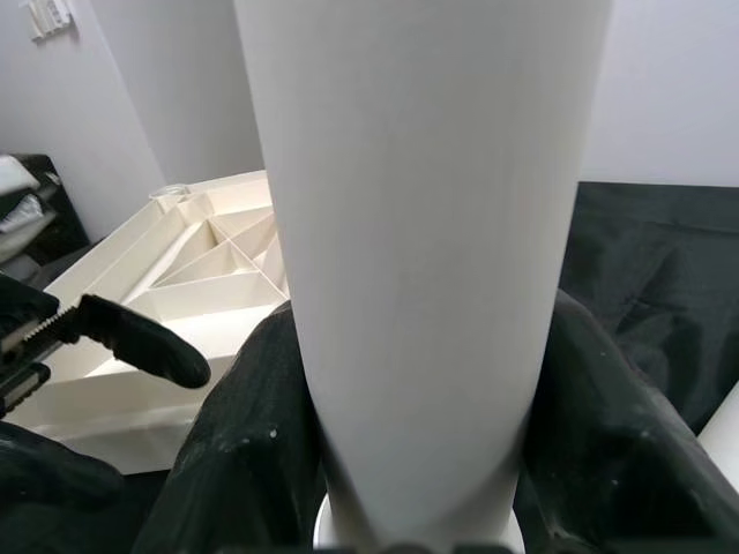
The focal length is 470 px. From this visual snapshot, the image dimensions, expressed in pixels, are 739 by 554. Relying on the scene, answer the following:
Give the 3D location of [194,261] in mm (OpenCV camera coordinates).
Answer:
(-174, -10, 467)

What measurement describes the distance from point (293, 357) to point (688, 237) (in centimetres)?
47.6

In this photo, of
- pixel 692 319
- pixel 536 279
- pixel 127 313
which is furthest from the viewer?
pixel 692 319

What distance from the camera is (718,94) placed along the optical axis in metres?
0.468

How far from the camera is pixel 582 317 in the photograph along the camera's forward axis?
68 millimetres

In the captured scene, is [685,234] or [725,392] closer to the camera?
[725,392]

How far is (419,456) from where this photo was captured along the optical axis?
6.1cm

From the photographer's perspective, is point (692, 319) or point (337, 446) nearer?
point (337, 446)

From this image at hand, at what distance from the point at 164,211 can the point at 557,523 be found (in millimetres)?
550

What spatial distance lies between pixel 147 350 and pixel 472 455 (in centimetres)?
20.9

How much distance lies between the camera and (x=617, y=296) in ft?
1.312

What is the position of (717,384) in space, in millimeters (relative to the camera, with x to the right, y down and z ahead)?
(221, 72, 294)

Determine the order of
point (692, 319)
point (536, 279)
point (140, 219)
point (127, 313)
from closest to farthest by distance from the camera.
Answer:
point (536, 279) → point (127, 313) → point (692, 319) → point (140, 219)

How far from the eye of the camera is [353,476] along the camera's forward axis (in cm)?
6.7

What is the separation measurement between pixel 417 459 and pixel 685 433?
0.033m

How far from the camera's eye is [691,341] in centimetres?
33.8

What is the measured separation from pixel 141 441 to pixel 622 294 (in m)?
0.381

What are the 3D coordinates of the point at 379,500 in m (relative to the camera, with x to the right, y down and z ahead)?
(0.002, 0.033, 0.067)

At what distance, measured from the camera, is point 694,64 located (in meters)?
0.468

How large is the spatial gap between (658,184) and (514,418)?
1.873ft

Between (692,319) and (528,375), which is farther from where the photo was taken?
(692,319)

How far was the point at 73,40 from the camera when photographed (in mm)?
933

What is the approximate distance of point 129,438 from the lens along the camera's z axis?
0.863 ft
